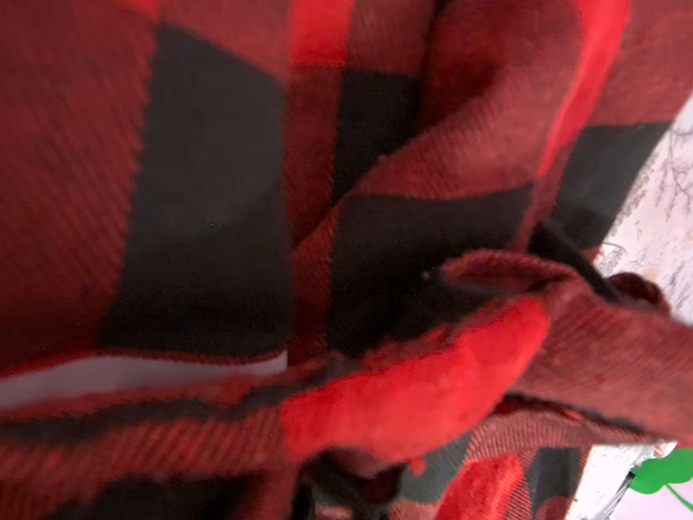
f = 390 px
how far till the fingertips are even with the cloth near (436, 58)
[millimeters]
17 millimetres
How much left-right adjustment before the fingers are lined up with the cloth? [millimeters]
Right 18 millimetres
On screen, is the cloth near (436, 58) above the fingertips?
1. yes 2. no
1
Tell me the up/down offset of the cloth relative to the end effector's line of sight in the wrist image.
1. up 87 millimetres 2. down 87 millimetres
1
